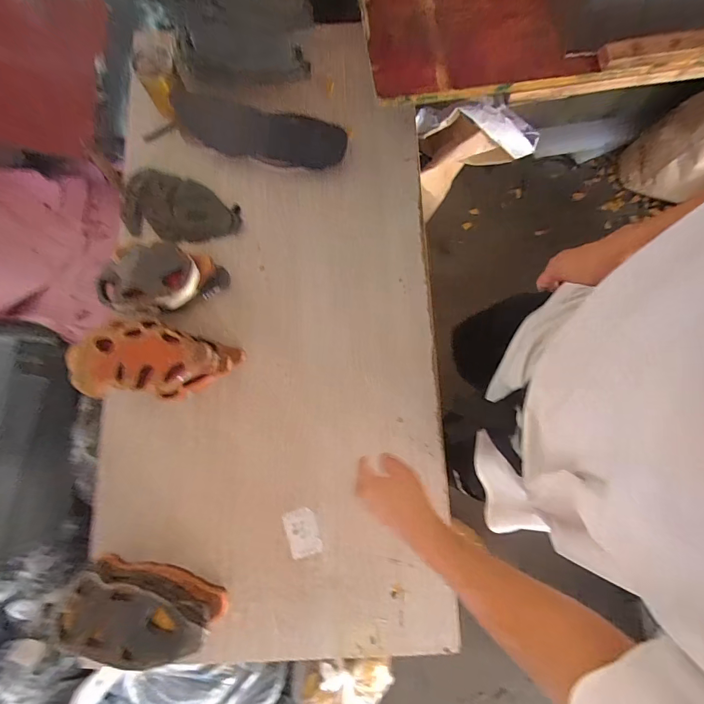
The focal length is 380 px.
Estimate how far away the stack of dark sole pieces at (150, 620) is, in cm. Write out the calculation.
Edge pixels: (59, 602), (209, 628)
Actual size ≈ 22.4 cm
Apparent size = √((209 − 59)² + (628 − 602)²) = 152 px
Distance from the camera = focal length × actual size / apparent size = 380 × 22.4 / 152 = 56.0 cm
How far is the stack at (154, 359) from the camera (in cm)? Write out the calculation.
Edge pixels: (65, 358), (244, 358)
Actual size ≈ 28.8 cm
Apparent size = 244 − 65 = 179 px
Distance from the camera = focal length × actual size / apparent size = 380 × 28.8 / 179 = 61.1 cm
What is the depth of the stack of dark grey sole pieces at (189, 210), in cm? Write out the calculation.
Edge pixels: (122, 200), (242, 217)
Actual size ≈ 23.5 cm
Apparent size = √((242 − 122)² + (217 − 200)²) = 121 px
Distance from the camera = focal length × actual size / apparent size = 380 × 23.5 / 121 = 73.8 cm
